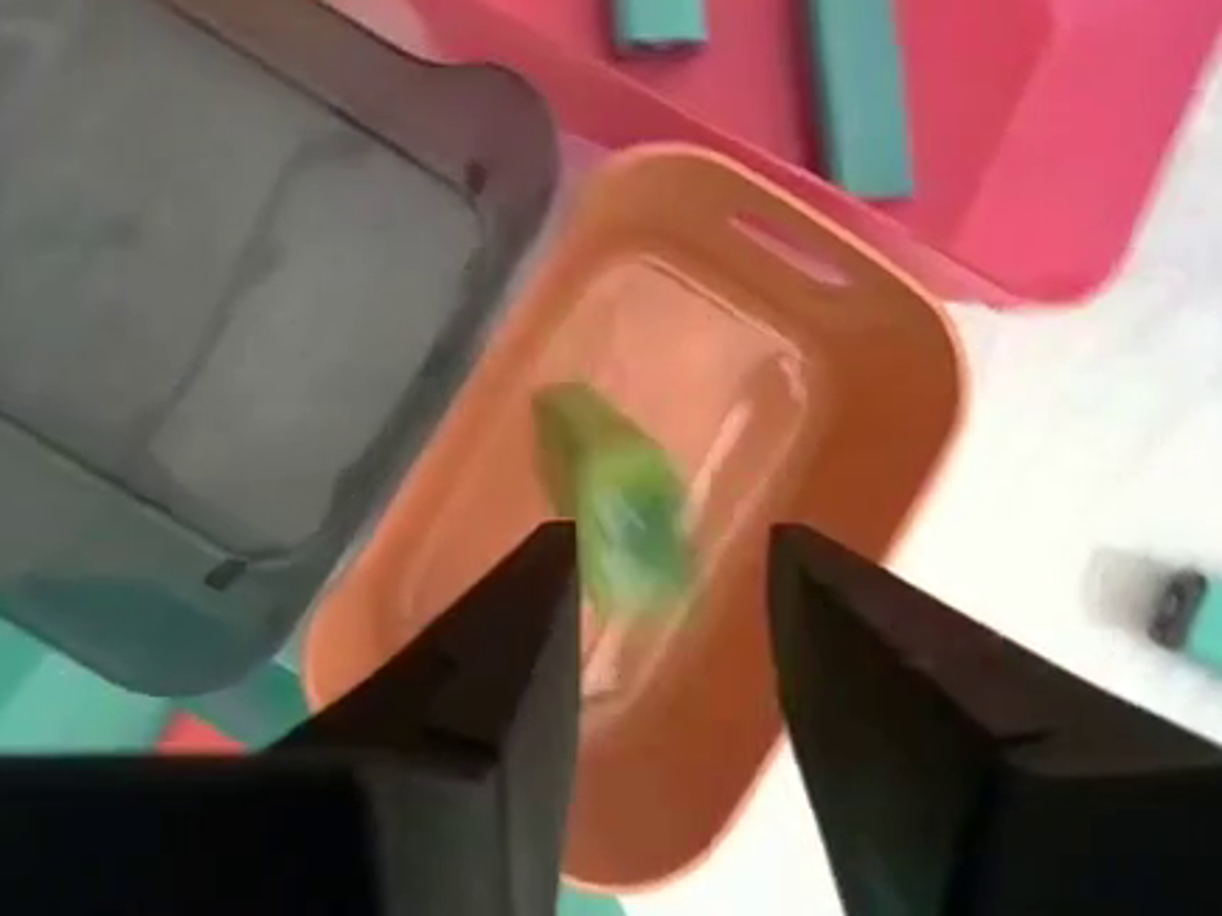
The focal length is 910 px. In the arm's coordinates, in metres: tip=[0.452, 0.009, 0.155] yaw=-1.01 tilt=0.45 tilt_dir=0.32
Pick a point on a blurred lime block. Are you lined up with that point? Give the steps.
Blurred lime block: at (613, 507)
Where the gripper would land: (552, 523)
Offset right in the image ≈ 0.015 m
Offset up in the image ≈ 0.005 m
Image right, in the arm's axes = (cos(yaw), sin(yaw)) = (cos(-1.01), sin(-1.01)) = (0.532, -0.847)
Image up, in the arm's axes = (-sin(yaw), cos(yaw)) = (0.847, 0.532)
Move = offset right × image right + offset up × image up = 0.015 × (0.532, -0.847) + 0.005 × (0.847, 0.532) = (0.012, -0.010) m
New position = tip + move = (0.452, 0.009) + (0.012, -0.010) = (0.464, -0.001) m
Distance to move = √(0.012² + (-0.010)²) = 0.016 m
Lined up (within 0.02 m)? 0.016 < 0.02, so yes
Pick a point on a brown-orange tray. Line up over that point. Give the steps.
Brown-orange tray: at (804, 473)
Where the gripper would land: (552, 523)
Offset right in the image ≈ 0.071 m
Offset up in the image ≈ 0.014 m
Image right, in the arm's axes = (cos(yaw), sin(yaw)) = (cos(-1.01), sin(-1.01)) = (0.532, -0.847)
Image up, in the arm's axes = (-sin(yaw), cos(yaw)) = (0.847, 0.532)
Move = offset right × image right + offset up × image up = 0.071 × (0.532, -0.847) + 0.014 × (0.847, 0.532) = (0.050, -0.053) m
New position = tip + move = (0.452, 0.009) + (0.050, -0.053) = (0.502, -0.044) m
Distance to move = √(0.050² + (-0.053)²) = 0.073 m
Lined up before moving (within 0.02 m)? 0.073 ≥ 0.02, so no
